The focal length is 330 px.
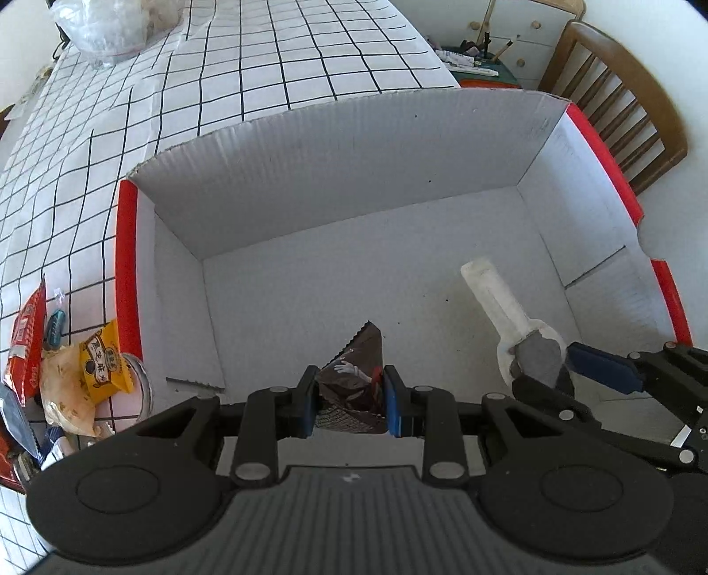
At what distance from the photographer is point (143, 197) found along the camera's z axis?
146 mm

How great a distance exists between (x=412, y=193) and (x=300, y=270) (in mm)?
99

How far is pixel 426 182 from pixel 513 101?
0.087 meters

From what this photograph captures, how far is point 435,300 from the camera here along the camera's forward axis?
230 mm

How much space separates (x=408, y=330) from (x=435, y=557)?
188mm

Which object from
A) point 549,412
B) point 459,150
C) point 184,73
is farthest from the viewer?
point 184,73

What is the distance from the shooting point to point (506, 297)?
18.9 centimetres

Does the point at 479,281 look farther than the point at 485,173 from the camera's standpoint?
No

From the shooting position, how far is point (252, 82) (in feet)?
0.995

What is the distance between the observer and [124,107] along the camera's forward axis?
0.282 metres

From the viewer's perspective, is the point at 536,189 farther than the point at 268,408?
Yes

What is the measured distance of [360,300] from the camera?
0.749ft

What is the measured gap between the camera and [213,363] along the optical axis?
201 millimetres

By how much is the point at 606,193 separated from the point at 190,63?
0.461 metres

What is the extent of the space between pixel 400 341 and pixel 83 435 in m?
0.245

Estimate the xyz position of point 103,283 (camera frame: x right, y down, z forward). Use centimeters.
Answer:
(-21.3, -1.1, 22.8)

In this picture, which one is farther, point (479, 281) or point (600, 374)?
point (479, 281)

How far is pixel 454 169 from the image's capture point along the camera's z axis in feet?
0.712

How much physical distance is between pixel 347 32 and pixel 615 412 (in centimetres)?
51.1

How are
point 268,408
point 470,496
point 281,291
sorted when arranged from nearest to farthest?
point 470,496
point 268,408
point 281,291

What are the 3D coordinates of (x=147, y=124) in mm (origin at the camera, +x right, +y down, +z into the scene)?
(-224, -189, 278)

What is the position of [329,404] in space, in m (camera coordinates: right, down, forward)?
(-0.008, 0.043, 0.127)

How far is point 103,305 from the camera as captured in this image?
223 mm
